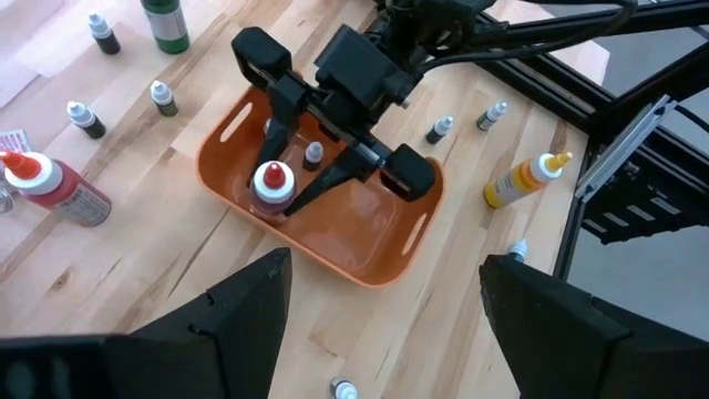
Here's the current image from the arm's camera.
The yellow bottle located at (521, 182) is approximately 3.3 cm in width.
